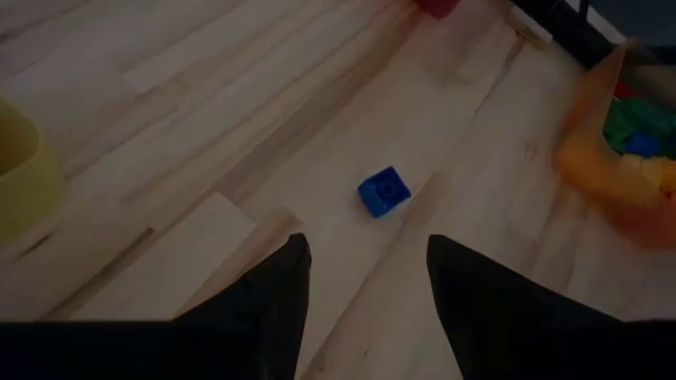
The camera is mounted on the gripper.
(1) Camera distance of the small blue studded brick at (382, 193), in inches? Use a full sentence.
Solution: The small blue studded brick at (382, 193) is at a depth of 11 in.
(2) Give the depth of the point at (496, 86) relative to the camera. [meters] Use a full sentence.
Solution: The distance from the camera to the point at (496, 86) is 0.44 m.
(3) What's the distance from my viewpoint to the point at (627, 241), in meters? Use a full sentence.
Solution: From the viewpoint of this photo, the point at (627, 241) is 0.42 m away.
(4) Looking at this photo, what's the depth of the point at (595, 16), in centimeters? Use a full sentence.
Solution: Along the camera's viewing axis, the point at (595, 16) is 62 cm out.
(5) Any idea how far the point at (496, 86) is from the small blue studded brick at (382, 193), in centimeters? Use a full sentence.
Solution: The real-world distance between the point at (496, 86) and the small blue studded brick at (382, 193) is approximately 26 cm.
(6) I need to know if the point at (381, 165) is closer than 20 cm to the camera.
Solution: no
